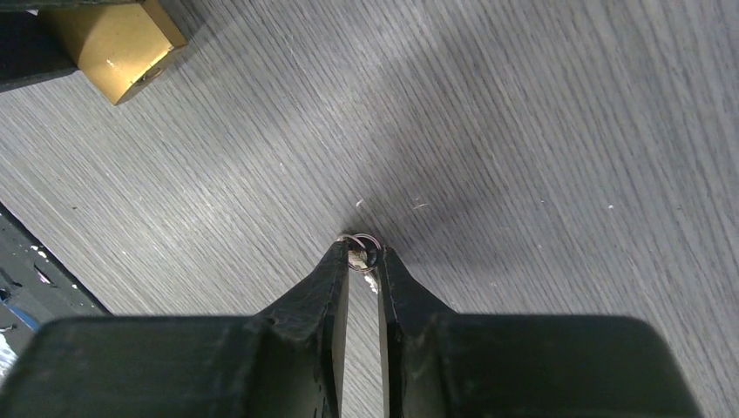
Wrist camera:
Q1. Is the point at (428, 138) less than 10 centimeters from the camera?
1. No
2. Yes
A1. 1

Q2. What's the distance to the point at (501, 350) from the camera position?
1. 13.4 centimeters
2. 27.1 centimeters
3. 3.3 centimeters
4. 6.6 centimeters
A2. 3

Q3. Which of the point at (661, 299) and the point at (147, 66) is the camera farther from?
1. the point at (147, 66)
2. the point at (661, 299)
A3. 2

